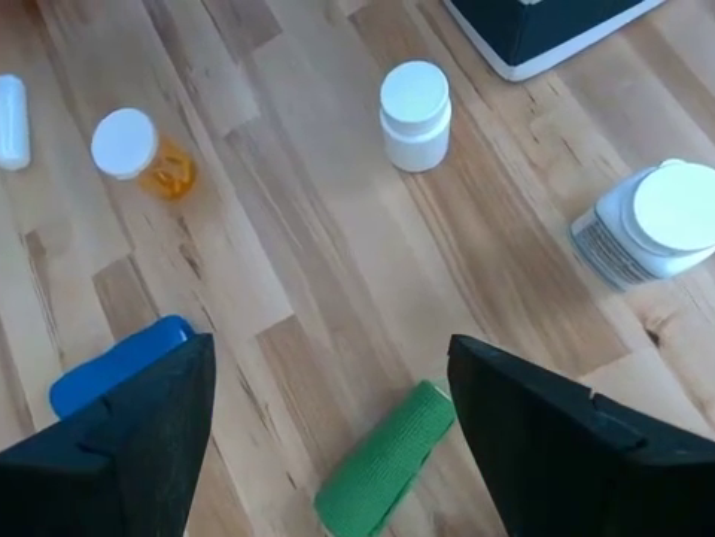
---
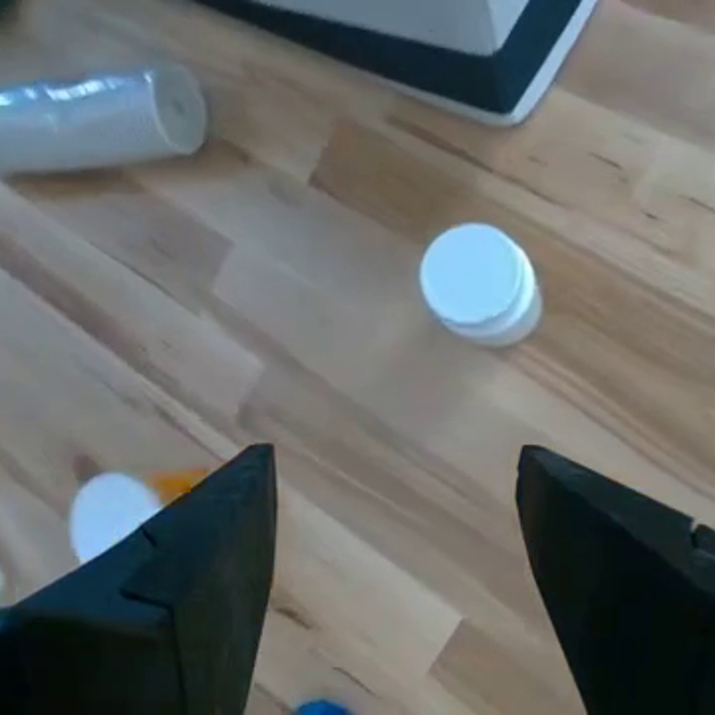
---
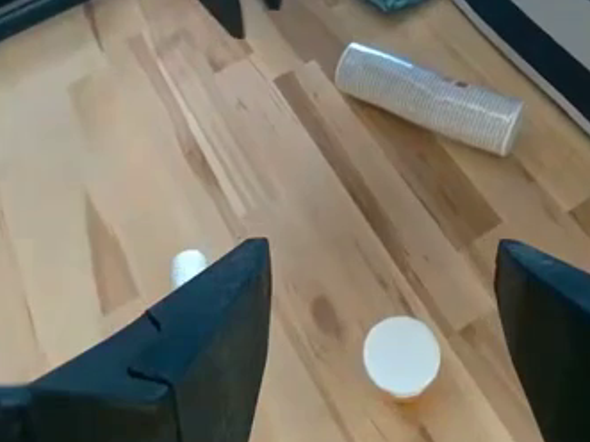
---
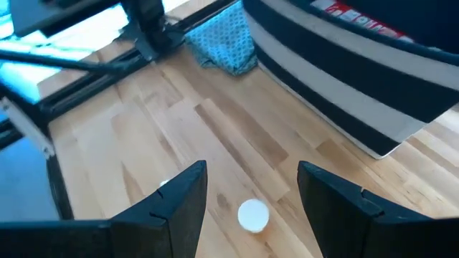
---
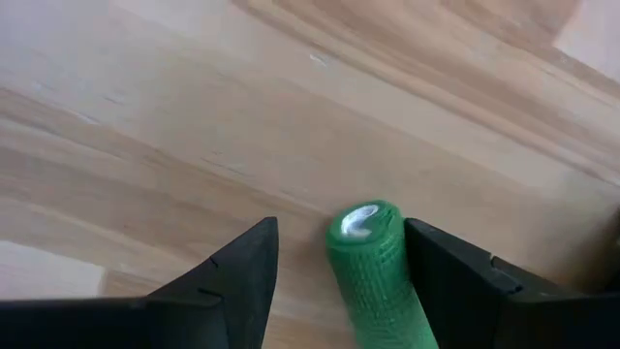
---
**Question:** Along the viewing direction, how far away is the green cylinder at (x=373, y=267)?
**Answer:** Approximately 3.7 inches.

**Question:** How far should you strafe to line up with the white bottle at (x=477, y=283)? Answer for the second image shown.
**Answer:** Right: 1.3 inches.

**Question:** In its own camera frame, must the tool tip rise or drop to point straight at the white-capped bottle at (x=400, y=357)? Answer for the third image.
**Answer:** Down.

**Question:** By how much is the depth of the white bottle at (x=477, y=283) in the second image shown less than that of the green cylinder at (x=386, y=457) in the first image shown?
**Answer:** 2.0 inches.

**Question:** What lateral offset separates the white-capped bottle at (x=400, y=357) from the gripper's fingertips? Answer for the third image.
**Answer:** Right: 1.0 inches.

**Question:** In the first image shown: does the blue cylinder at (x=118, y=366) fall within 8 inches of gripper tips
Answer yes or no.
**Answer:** No.

